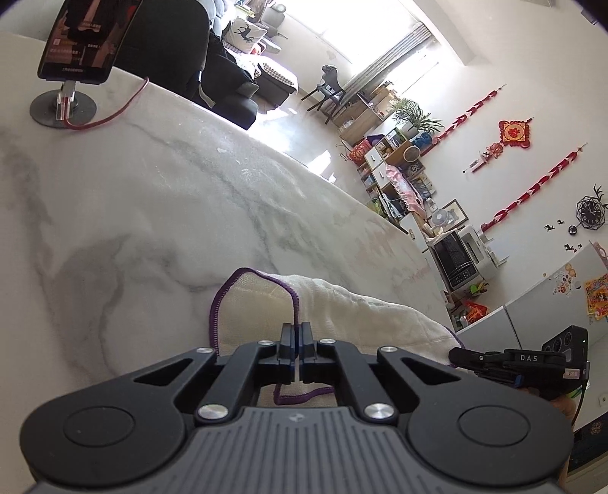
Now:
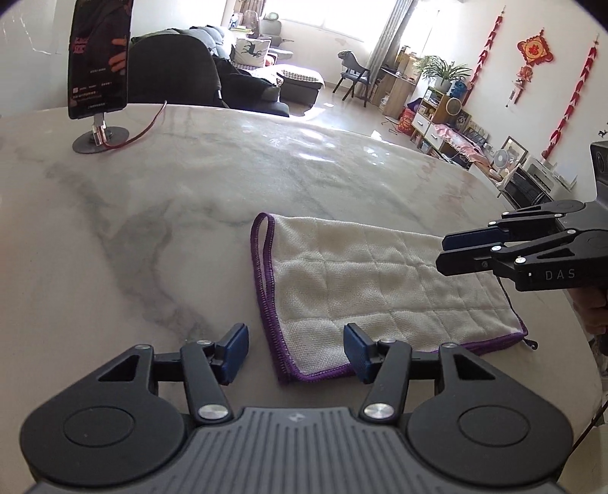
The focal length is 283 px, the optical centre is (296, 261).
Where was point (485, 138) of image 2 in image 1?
[431, 193]
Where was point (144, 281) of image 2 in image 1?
[92, 353]
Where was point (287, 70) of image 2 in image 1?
[269, 65]
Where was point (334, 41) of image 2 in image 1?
[325, 53]
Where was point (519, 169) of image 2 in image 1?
[454, 233]
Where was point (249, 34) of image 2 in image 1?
[250, 17]
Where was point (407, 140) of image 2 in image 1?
[354, 170]
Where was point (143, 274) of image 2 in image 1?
[90, 343]
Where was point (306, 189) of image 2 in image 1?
[268, 250]
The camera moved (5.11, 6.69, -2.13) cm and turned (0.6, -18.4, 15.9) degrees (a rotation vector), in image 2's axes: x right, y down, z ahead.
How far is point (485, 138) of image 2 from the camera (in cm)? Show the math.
In image 1: (431, 193)
Lens distortion: too large to triangulate
Depth ≈ 228.7 cm
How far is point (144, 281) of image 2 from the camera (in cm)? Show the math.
In image 1: (92, 353)
Lens distortion: too large to triangulate
Depth ≈ 17.8 cm
